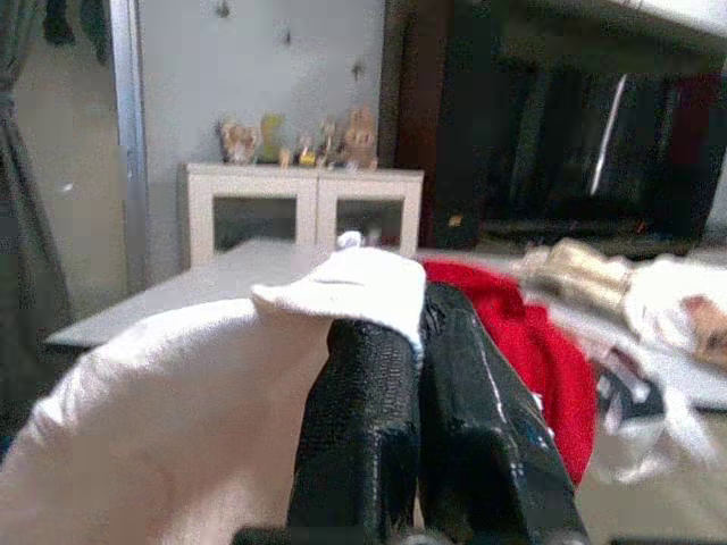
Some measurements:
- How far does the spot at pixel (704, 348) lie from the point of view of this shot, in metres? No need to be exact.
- Approximately 0.58 metres.
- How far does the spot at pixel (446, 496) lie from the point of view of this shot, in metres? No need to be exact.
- Approximately 0.06 metres.
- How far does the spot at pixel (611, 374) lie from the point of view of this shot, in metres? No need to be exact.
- Approximately 0.47 metres.
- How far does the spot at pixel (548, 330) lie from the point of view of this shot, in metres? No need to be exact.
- Approximately 0.52 metres.
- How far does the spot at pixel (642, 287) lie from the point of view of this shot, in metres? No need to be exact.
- Approximately 0.74 metres.
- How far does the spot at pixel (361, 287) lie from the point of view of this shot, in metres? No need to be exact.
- Approximately 0.07 metres.
